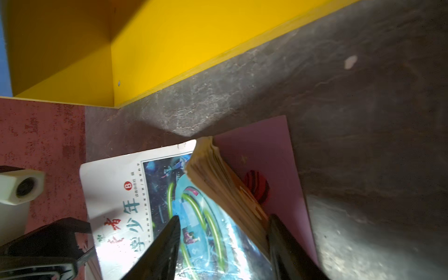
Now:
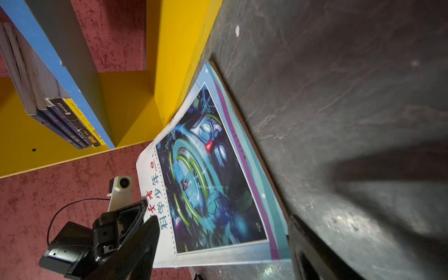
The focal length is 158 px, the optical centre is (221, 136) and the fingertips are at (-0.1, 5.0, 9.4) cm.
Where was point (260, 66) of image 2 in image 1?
[372, 126]
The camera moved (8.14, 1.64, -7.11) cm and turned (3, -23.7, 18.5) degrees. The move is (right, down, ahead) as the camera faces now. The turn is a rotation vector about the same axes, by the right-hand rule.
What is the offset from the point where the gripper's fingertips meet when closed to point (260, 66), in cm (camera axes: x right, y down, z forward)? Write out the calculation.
Match in image 1: (372, 126)
Lens distortion: small
With the camera's turn undone = (372, 126) rotated by (-3, 23.7, -18.5) degrees = (567, 27)
Disparity in x = 567 - 260 = 307 px
Pixels from centre = 567 - 221 = 346 px
Depth = (focal length * move right - pixels from centre * move ahead) / disparity = (158 * 8.14 - 346 * (-7.11)) / 307 = (1286.12 - (-2460.06)) / 307 = 3746.18 / 307 = 12.2 cm
Right of the camera ~ 3.1 cm
Down from the camera ~ -5.1 cm
From the fingertips = (right, down, depth) - fingertips = (3.1, -5.1, 12.2) - (-0.1, 5.0, 9.4) = (3.2, -10.1, 2.8) cm
Is that point where the fingertips would close? no
